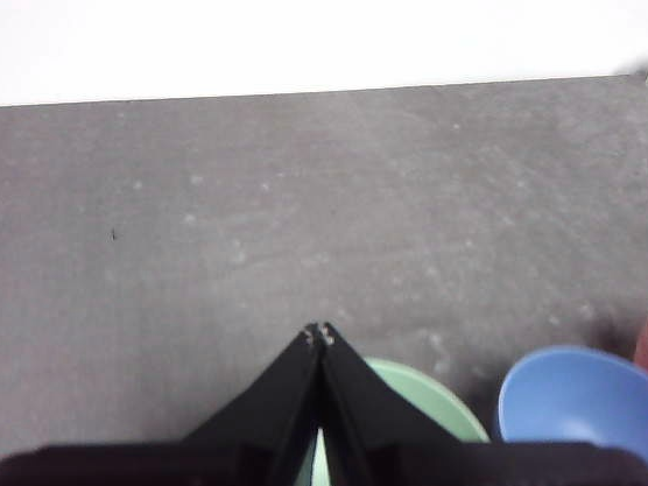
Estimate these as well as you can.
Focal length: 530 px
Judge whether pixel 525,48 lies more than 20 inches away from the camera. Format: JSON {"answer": true}
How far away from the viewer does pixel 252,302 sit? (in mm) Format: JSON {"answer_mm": 497}
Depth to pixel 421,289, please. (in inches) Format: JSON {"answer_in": 21.0}
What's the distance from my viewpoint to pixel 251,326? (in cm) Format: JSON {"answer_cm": 47.6}
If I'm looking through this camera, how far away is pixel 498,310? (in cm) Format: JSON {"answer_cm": 52.4}
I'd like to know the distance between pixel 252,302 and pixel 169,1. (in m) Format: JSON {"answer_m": 0.433}
